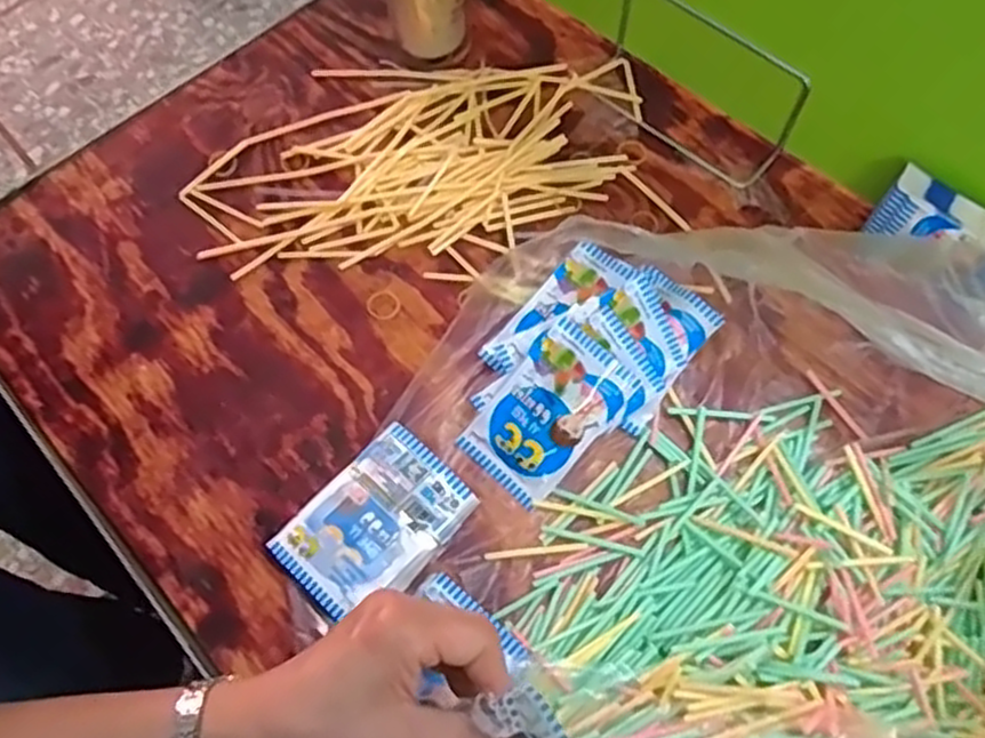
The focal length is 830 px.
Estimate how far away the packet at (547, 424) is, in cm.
51.6
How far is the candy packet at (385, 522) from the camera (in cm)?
49.5
